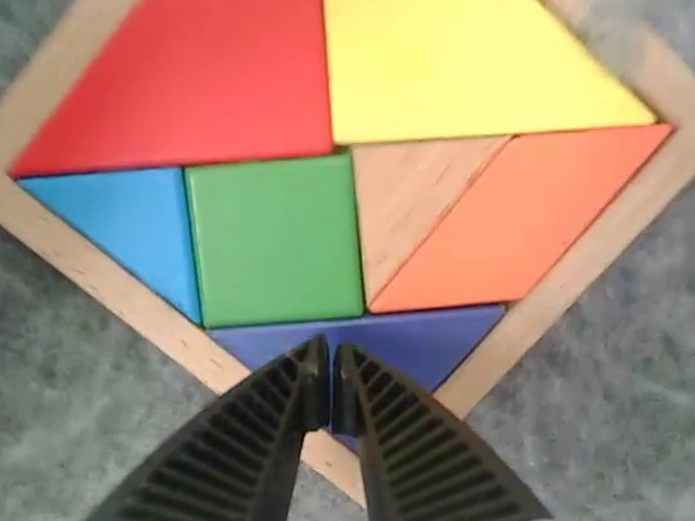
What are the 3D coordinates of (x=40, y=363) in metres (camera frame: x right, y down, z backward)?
(-0.072, 0.024, -0.138)

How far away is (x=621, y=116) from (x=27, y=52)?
127 mm

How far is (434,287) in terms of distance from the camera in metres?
0.124

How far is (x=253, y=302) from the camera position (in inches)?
4.89

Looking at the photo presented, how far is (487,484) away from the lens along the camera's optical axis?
8.6cm

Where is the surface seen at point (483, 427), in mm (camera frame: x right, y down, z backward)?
(34, 41, -140)

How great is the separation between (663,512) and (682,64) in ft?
0.356

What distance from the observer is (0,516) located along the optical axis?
14.5 centimetres

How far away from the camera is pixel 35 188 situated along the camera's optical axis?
0.123 m

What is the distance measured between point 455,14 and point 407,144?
2.7 centimetres

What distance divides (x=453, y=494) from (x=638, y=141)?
0.082 metres

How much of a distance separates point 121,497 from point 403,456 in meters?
0.042

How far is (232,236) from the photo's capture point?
123mm

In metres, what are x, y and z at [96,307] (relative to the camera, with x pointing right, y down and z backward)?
(-0.058, 0.011, -0.136)

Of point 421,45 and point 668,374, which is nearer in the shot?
point 421,45

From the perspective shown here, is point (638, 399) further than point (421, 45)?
Yes

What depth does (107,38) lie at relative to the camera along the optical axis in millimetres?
118

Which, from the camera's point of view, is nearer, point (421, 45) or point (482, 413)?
point (421, 45)

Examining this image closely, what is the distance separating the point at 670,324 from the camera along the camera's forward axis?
136 millimetres

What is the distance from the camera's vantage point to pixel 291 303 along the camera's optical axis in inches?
4.88

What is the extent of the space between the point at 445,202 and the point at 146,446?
0.302ft
